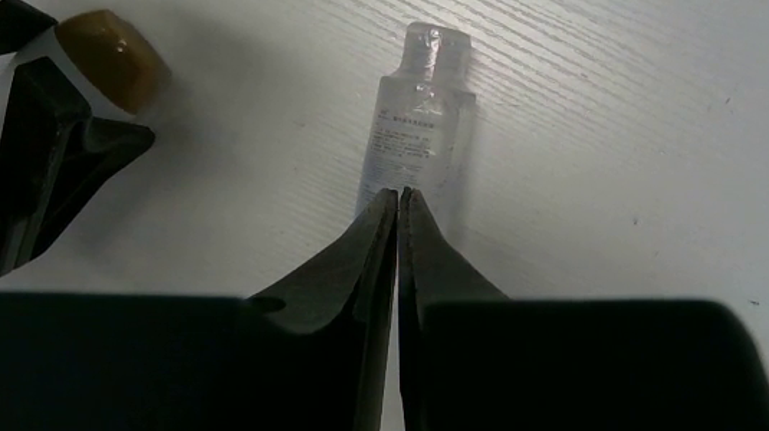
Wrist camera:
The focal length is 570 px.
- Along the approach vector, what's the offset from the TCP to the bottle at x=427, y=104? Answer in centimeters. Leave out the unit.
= 7.0
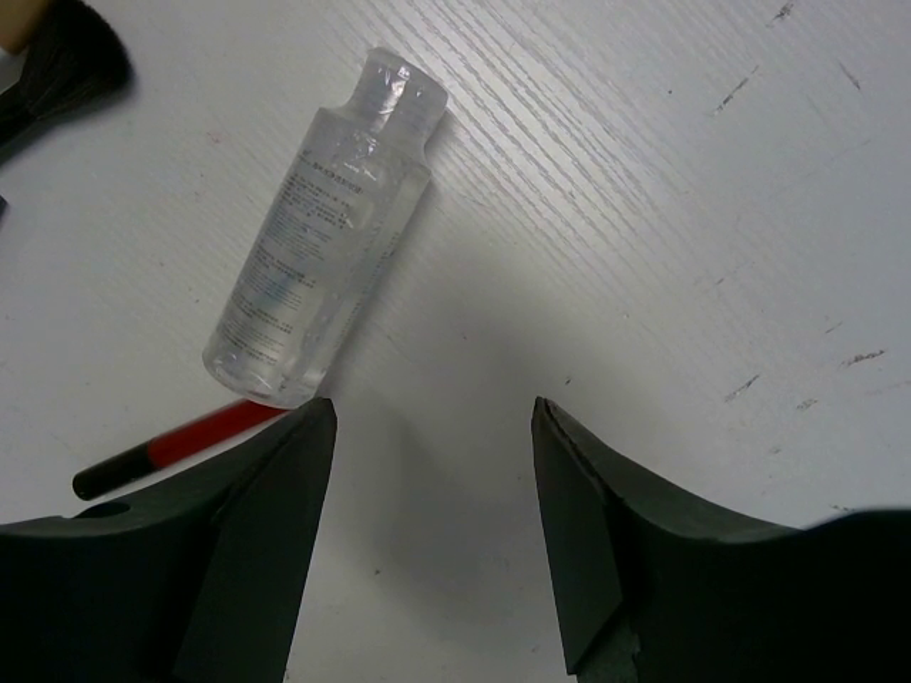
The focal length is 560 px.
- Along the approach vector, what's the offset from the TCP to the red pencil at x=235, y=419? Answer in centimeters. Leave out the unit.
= 3.4
